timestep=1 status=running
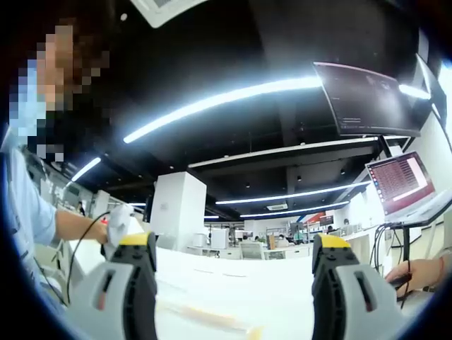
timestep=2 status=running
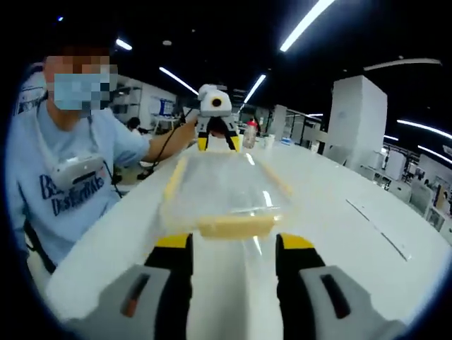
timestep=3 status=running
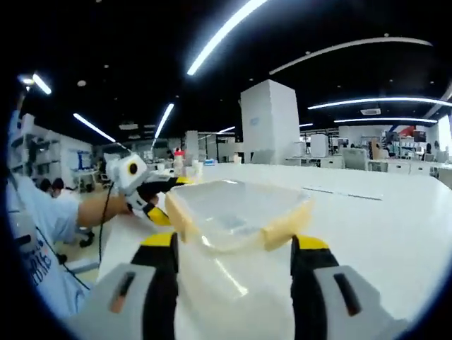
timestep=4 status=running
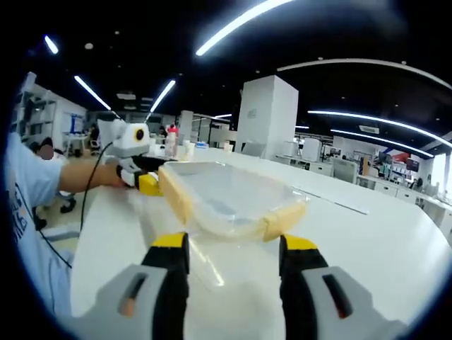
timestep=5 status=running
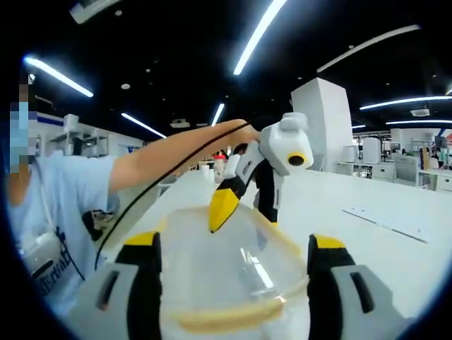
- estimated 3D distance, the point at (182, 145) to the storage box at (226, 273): 0.8 feet
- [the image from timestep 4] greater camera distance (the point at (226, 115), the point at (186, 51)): The point at (226, 115)
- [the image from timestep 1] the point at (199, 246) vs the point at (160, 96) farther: The point at (199, 246)
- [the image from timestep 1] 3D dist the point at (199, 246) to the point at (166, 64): 11.1 feet
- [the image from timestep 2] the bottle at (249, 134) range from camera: 2.9 feet
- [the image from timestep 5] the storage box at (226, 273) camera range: 0.6 feet
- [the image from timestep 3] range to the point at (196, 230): 0.4 feet
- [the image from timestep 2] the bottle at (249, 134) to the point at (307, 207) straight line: 2.2 feet
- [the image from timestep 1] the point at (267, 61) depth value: 5.4 feet
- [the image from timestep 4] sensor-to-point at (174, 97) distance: 16.4 feet
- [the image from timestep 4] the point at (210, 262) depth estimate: 0.5 feet
